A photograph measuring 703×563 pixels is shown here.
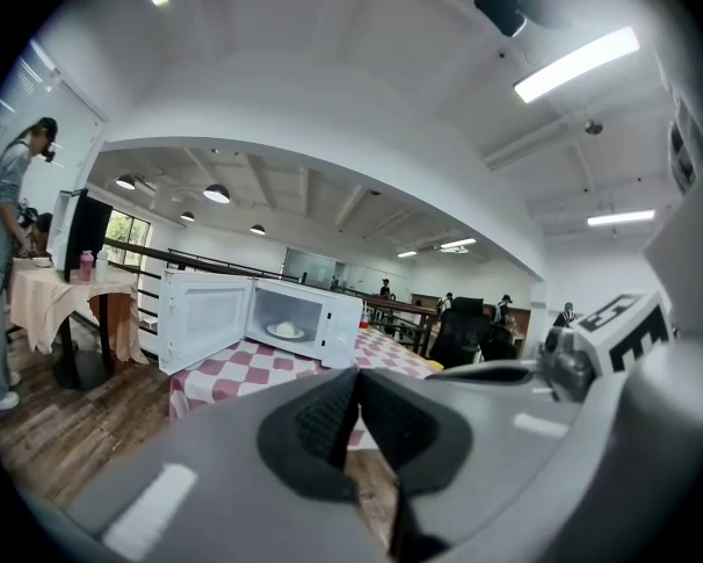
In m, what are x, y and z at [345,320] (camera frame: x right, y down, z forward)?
(-0.022, 0.134, 0.582)

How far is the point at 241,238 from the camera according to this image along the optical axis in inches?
186.33

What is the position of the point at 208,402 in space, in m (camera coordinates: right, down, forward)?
(-0.353, 0.297, 0.308)

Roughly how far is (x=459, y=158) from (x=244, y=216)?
219.75 inches

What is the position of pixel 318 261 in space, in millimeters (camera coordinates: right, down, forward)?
(-1016, -608, 5301)

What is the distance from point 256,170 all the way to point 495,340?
5296 mm

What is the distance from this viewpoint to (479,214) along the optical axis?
216.5cm

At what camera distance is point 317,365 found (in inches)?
23.21

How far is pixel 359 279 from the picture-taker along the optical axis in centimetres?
523.3

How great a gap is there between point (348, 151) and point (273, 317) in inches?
67.59

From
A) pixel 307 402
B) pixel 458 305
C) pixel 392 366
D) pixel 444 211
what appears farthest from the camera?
pixel 444 211

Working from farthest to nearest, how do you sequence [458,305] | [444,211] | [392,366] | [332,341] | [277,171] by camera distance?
[277,171]
[444,211]
[458,305]
[392,366]
[332,341]

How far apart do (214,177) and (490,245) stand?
20.422 feet

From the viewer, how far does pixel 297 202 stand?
4934 millimetres

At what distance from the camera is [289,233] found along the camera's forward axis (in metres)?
5.17

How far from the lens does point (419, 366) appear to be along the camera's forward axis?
77.2 centimetres

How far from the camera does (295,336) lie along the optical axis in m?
0.68

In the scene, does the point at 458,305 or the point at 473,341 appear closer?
the point at 473,341

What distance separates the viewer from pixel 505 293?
160.82 inches

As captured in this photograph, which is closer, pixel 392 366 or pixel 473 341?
pixel 392 366

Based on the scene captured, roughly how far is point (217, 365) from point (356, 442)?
44.5 cm

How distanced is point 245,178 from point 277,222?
160.4cm

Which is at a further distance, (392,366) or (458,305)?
(458,305)
